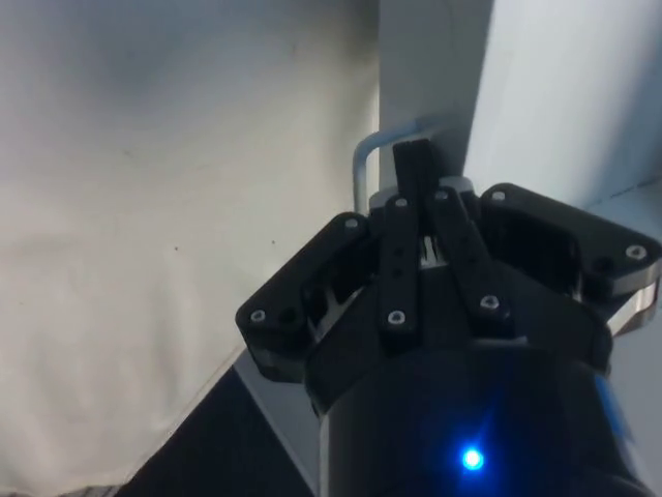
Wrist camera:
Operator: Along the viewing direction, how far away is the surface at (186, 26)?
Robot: Approximately 461 millimetres.
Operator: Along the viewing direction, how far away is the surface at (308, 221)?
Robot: Approximately 723 millimetres.
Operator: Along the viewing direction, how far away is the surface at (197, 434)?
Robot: Approximately 1475 millimetres.
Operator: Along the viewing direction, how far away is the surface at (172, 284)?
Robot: Approximately 660 millimetres.
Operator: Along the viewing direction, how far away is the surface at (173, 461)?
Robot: Approximately 1401 millimetres.
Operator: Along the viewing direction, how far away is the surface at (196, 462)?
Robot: Approximately 1420 millimetres.
